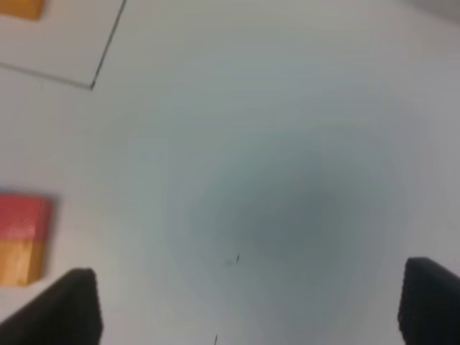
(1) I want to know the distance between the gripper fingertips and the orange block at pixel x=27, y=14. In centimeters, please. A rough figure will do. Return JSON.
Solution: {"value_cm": 42}
